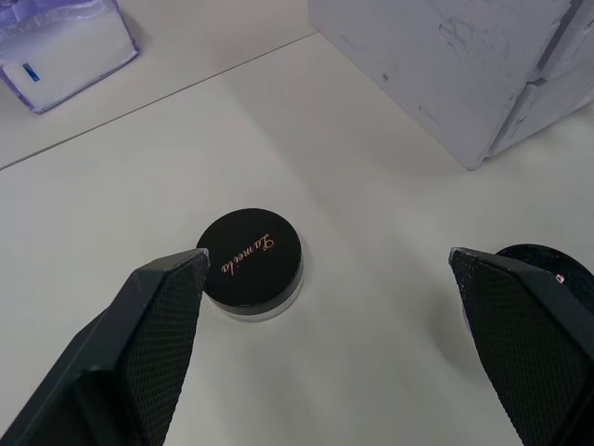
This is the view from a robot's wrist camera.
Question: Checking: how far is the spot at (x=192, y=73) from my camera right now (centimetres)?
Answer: 29.8 centimetres

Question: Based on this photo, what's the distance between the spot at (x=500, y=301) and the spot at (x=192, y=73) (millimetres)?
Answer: 291 millimetres

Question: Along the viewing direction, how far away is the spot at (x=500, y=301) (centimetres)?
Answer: 7.9 centimetres

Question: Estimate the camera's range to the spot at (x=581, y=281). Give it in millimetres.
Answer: 152 millimetres

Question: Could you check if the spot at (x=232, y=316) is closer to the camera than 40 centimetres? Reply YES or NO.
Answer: YES

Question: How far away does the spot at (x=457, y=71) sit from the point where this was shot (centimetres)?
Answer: 19.4 centimetres

